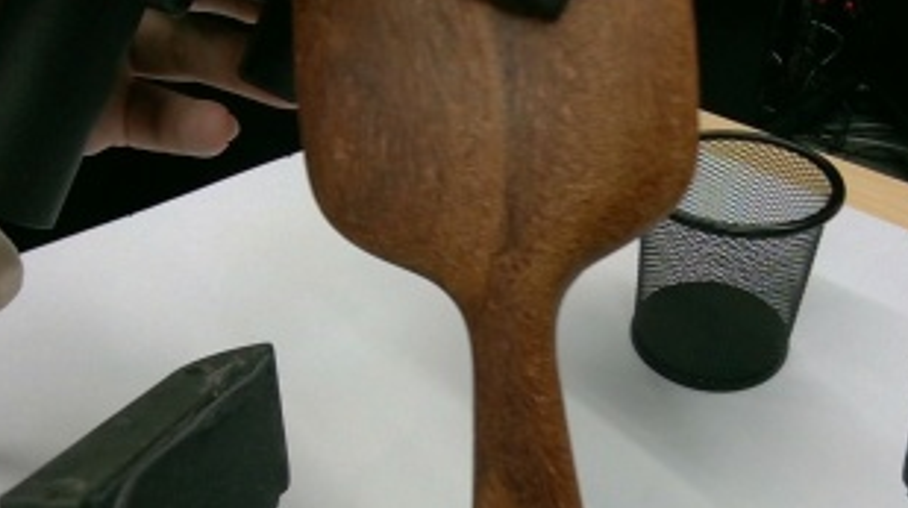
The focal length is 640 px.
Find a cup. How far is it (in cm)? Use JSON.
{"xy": [727, 259], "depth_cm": 26.2}
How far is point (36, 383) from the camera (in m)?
0.341
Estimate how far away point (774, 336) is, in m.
0.304
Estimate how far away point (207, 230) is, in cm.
44.7
